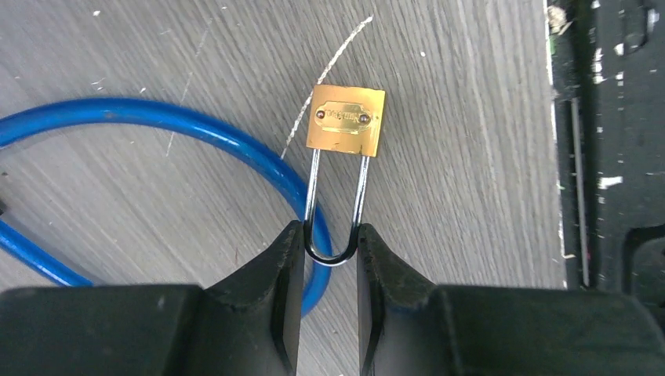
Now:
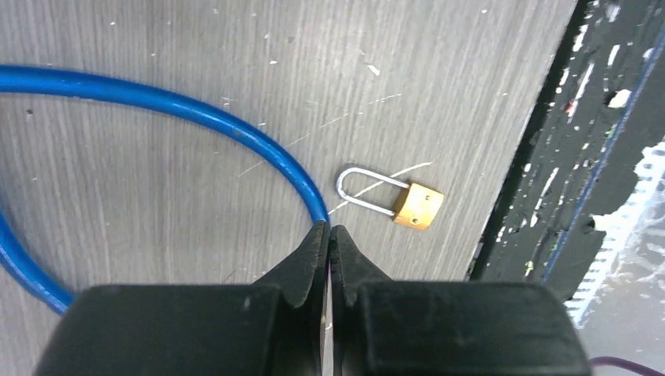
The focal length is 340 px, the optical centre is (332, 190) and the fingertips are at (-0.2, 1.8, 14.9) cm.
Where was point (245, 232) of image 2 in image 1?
[216, 209]
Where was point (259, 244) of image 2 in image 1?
[238, 217]
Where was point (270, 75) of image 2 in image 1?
[106, 30]
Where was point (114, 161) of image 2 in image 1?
[77, 187]
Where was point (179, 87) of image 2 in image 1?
[57, 95]
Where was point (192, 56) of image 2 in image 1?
[39, 57]
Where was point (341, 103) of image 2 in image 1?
[194, 11]
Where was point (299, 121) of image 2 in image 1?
[170, 63]
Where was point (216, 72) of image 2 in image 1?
[67, 60]
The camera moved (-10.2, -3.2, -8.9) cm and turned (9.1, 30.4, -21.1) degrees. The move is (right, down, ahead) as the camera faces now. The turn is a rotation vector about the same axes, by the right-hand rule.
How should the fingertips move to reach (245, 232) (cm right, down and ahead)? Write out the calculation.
Match in image 1: (216, 209)
Lens distortion: small
Without the rotation = (216, 209) rotated by (-9.1, -30.4, 21.1) degrees = (-73, 177)
Disparity in x = -73 - 245 = -318 px
Pixels from centre = -73 - 332 = -405 px
Depth = (focal length * move right - pixels from centre * move ahead) / disparity = (340 * (-10.2) - (-405) * (-8.9)) / (-318) = (-3468 - 3604.5) / (-318) = -7072.5 / (-318) = 22.2 cm
Right of the camera = (x - centre x) * depth / focal length = (245 - 332) * 22.2 / 340 = -5.7 cm
Down from the camera = (y - centre y) * depth / focal length = (232 - 190) * 22.2 / 340 = 2.7 cm
From the fingertips = (right, down, depth) - fingertips = (-5.7, 2.7, 22.2) - (-0.2, 1.8, 14.9) = (-5.5, 0.9, 7.3) cm
Would the fingertips close on that exact spot? no
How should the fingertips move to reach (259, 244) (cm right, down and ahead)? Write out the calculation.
Match in image 1: (238, 217)
Lens distortion: small
Without the rotation = (238, 217) rotated by (-9.1, -30.4, 21.1) degrees = (-37, 200)
Disparity in x = -37 - 259 = -296 px
Pixels from centre = -37 - 332 = -369 px
Depth = (focal length * move right - pixels from centre * move ahead) / disparity = (340 * (-10.2) - (-369) * (-8.9)) / (-296) = (-3468 - 3284.1) / (-296) = -6752.1 / (-296) = 22.8 cm
Right of the camera = (x - centre x) * depth / focal length = (259 - 332) * 22.8 / 340 = -4.9 cm
Down from the camera = (y - centre y) * depth / focal length = (244 - 190) * 22.8 / 340 = 3.6 cm
From the fingertips = (right, down, depth) - fingertips = (-4.9, 3.6, 22.8) - (-0.2, 1.8, 14.9) = (-4.7, 1.8, 7.9) cm
Would the fingertips close on that exact spot? no
